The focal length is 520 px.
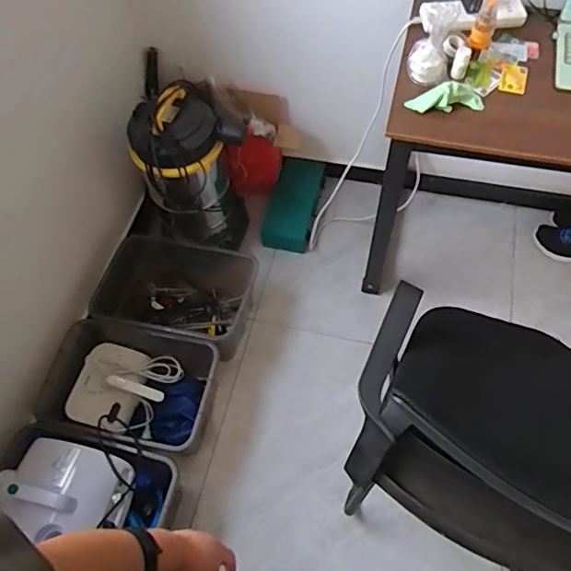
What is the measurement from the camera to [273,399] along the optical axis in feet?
4.978

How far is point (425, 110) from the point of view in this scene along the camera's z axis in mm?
1111

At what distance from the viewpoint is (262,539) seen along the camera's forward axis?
134.7 cm

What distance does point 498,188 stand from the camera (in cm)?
175.5

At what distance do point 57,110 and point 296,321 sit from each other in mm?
937

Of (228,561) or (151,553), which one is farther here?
(228,561)

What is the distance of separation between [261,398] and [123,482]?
0.462 metres

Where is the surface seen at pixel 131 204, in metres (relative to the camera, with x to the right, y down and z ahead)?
(-0.536, -0.280, 1.808)

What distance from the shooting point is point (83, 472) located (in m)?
1.184

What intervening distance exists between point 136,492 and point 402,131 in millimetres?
1010

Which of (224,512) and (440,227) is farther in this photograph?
(440,227)

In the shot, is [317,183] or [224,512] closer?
[224,512]

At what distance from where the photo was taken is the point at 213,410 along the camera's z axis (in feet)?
5.027

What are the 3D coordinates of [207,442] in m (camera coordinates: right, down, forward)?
(-0.224, 0.452, 1.497)

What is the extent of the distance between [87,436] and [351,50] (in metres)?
1.426

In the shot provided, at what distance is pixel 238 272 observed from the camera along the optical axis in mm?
1726

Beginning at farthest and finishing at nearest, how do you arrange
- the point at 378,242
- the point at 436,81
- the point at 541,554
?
the point at 378,242 > the point at 436,81 > the point at 541,554

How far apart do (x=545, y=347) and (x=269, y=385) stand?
75.2cm

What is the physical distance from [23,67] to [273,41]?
2.678 ft

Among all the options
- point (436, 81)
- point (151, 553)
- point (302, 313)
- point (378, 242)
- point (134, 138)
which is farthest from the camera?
point (302, 313)

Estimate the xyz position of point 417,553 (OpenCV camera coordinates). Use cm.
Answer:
(33.0, 67.0, 129.7)

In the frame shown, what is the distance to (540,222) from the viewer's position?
1.749 m

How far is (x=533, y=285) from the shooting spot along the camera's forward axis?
5.335 feet
